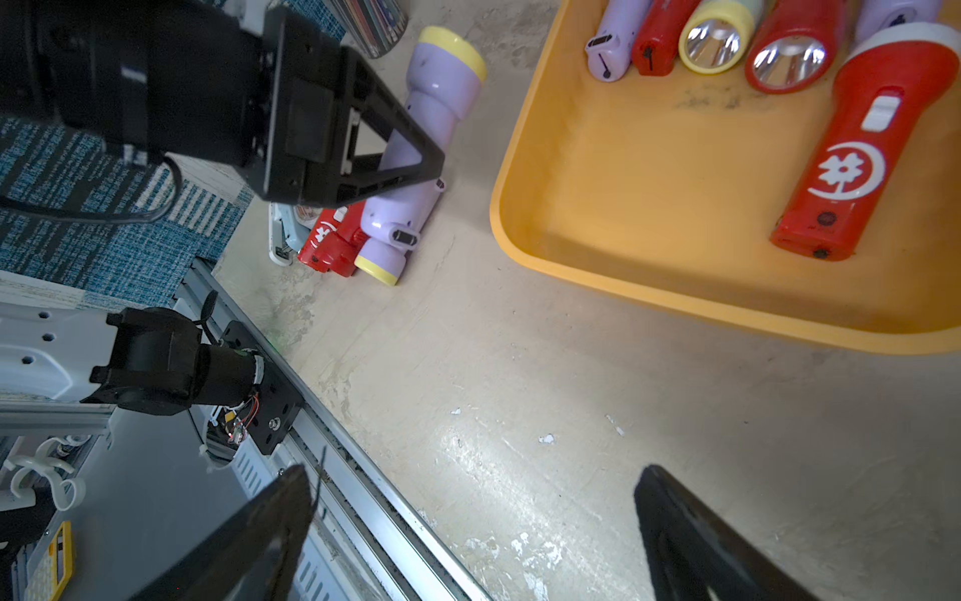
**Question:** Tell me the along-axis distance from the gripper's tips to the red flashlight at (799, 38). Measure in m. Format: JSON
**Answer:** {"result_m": 0.202}

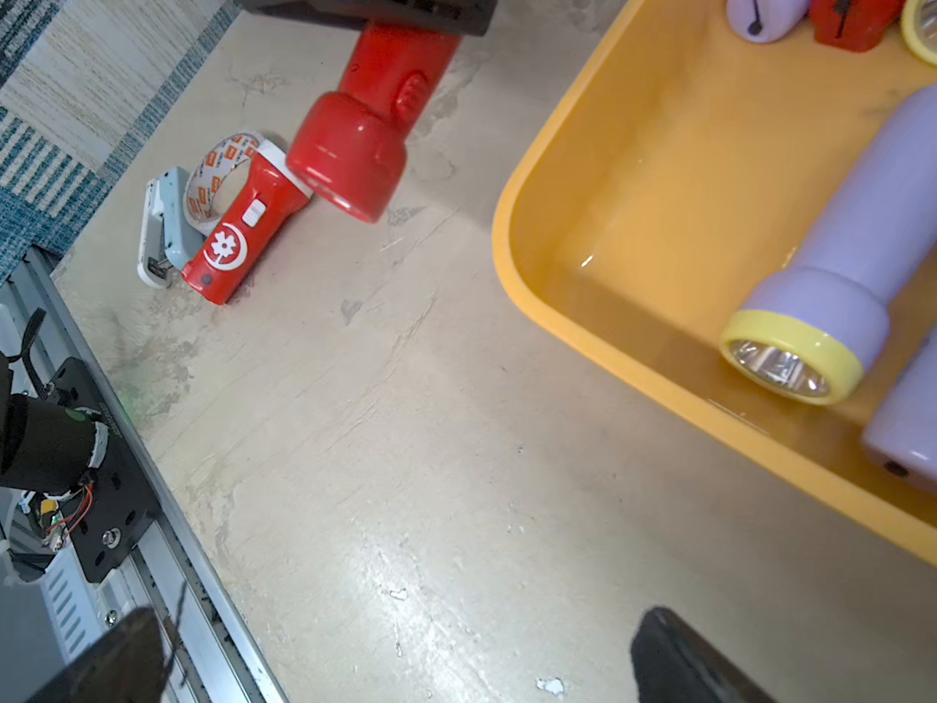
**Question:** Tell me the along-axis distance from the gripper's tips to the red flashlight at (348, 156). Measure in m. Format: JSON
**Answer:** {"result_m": 0.141}

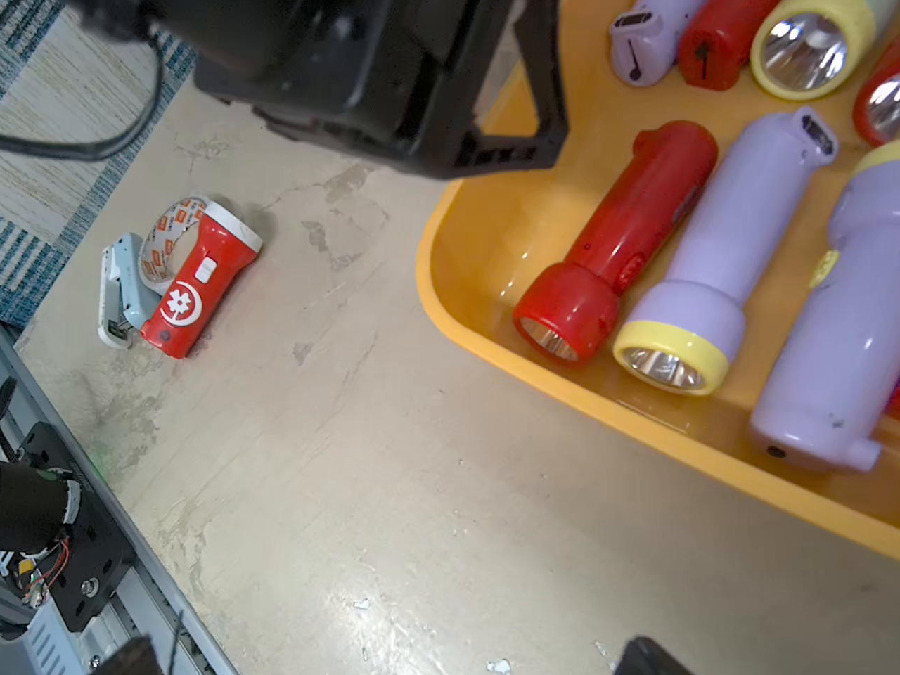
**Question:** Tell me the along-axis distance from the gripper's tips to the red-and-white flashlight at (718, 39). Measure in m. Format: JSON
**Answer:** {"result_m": 0.238}

